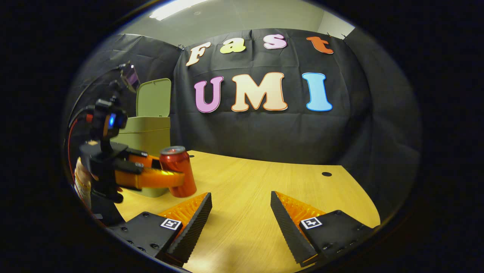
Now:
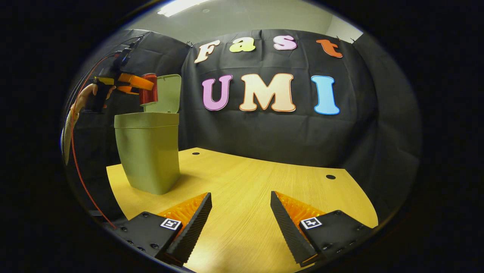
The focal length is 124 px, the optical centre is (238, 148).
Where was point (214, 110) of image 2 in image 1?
[206, 113]
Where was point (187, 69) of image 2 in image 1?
[179, 72]
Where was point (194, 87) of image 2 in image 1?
[186, 90]
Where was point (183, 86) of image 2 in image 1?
[176, 89]
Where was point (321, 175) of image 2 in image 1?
[317, 173]
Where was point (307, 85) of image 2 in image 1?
[299, 83]
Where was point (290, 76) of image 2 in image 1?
[281, 75]
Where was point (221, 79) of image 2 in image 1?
[212, 80]
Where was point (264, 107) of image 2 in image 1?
[255, 106]
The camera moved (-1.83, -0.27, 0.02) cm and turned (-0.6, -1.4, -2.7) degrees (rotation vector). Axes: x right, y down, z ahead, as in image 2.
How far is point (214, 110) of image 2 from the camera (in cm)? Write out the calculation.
In image 1: (206, 113)
Lens distortion: too large to triangulate
Estimated depth ≈ 86.6 cm
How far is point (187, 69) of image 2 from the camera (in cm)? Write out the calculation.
In image 1: (179, 72)
Lens distortion: too large to triangulate
Estimated depth ≈ 90.2 cm
